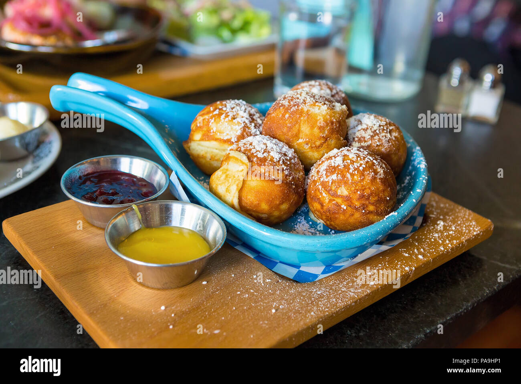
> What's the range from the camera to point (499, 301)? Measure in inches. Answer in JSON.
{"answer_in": 17.2}
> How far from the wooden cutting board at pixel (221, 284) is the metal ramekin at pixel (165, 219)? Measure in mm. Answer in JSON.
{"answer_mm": 54}
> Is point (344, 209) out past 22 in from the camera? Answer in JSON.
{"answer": false}
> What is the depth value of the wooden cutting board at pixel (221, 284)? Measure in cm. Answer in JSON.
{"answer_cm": 39.3}
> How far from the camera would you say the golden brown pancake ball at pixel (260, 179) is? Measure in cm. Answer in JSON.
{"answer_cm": 40.4}
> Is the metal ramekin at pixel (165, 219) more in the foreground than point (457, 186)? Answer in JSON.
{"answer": true}
